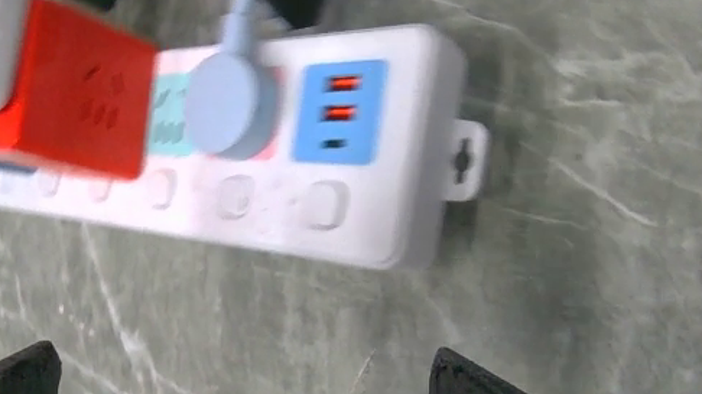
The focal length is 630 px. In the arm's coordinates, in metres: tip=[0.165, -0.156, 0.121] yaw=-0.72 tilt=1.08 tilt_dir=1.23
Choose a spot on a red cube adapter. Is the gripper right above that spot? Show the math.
Red cube adapter: at (68, 129)
Going straight down, the gripper lands at: (422, 348)
Error right in the image ≈ -0.110 m
Error up in the image ≈ 0.084 m
Image right, in the arm's axes = (cos(yaw), sin(yaw)) = (cos(-0.72), sin(-0.72)) = (0.752, -0.659)
Image up, in the arm's axes = (-sin(yaw), cos(yaw)) = (0.659, 0.752)
Move = error right × image right + error up × image up = -0.110 × (0.752, -0.659) + 0.084 × (0.659, 0.752) = (-0.027, 0.136) m
Goal = tip + move = (0.165, -0.156) + (-0.027, 0.136) = (0.138, -0.020) m
Distance to move = √((-0.027)² + 0.136²) = 0.139 m
Lined up (within 0.02 m)? 0.139 ≥ 0.02, so no
